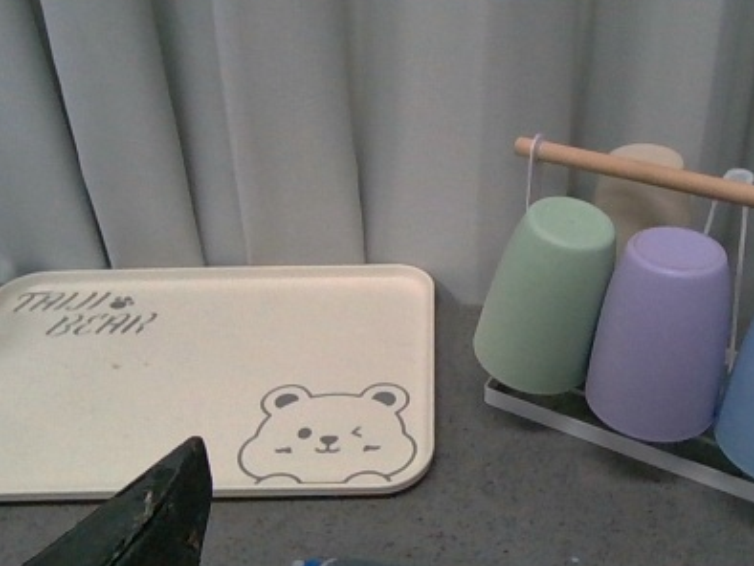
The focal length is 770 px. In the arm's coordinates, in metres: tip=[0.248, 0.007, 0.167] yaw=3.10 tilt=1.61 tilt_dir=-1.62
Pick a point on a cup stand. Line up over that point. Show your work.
Cup stand: at (697, 459)
Spot straight below the gripper: below the picture
Gap right in the picture ≈ 0.141 m
Gap up in the picture ≈ 0.290 m
Picture right, in the arm's axes = (cos(yaw), sin(yaw)) = (cos(3.10), sin(3.10)) = (-0.999, 0.042)
Picture up, in the arm's axes = (-sin(yaw), cos(yaw)) = (-0.042, -0.999)
Move = gap right · picture right + gap up · picture up = 0.141 · (-0.999, 0.042) + 0.290 · (-0.042, -0.999) = (-0.153, -0.284) m
Goal = tip + move = (0.248, 0.007) + (-0.153, -0.284) = (0.095, -0.277) m
Distance to move = √((-0.153)² + (-0.284)²) = 0.323 m
Lined up already (within 0.02 m)? 0.323 ≥ 0.02, so no
